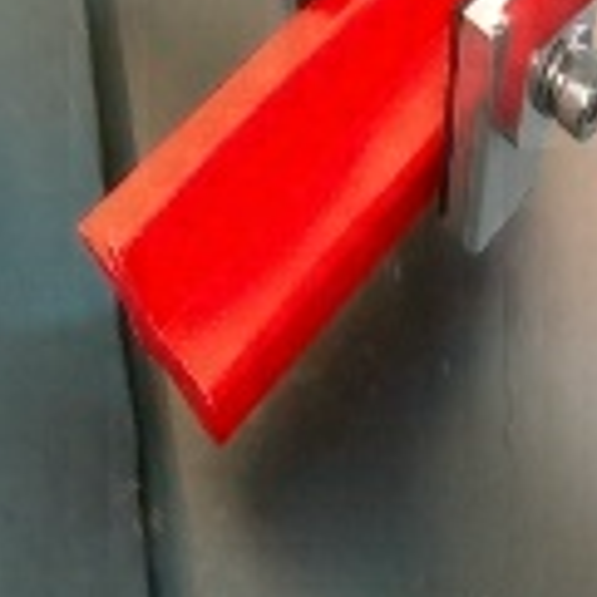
Give me the depth of pixel [377, 481]. No need to be exact.
144 millimeters
i need the depth for pixel [101, 461]
No need to be exact.
138 millimeters
Any idea how far pixel [377, 481] is from pixel [268, 2]? No need to be exact.
106 millimeters
